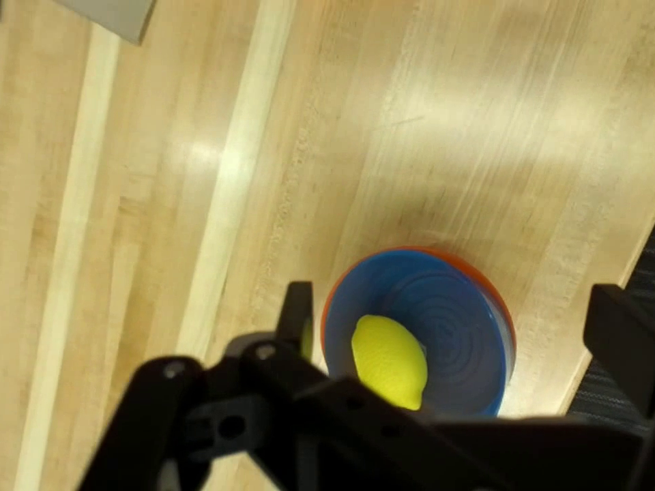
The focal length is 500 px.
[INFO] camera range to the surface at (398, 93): 33.4 centimeters.
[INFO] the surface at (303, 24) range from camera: 34.8 centimeters.
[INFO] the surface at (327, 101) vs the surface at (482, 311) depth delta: 7.2 centimeters.
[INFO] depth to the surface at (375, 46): 33.5 centimeters.
